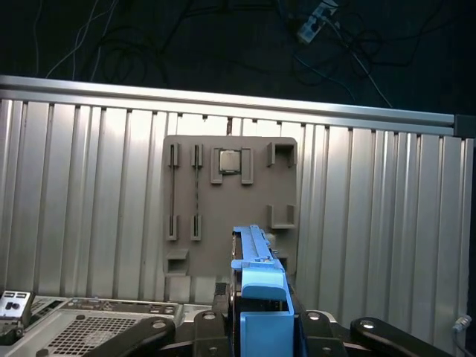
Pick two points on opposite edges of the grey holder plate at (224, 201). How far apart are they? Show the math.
True span ≈ 19.9 cm
Edges: (163, 205), (295, 205)
Apparent span = 295 - 163 = 132 px
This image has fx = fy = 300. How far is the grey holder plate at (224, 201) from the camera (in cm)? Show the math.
Distance = focal length * true span / apparent span = 300 * 19.9 / 132 = 45.2 cm
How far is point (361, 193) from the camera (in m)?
0.479
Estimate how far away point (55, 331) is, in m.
0.335
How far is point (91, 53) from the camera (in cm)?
126.8
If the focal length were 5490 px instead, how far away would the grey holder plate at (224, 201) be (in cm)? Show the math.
Distance = focal length * true span / apparent span = 5490 * 19.9 / 132 = 827.7 cm
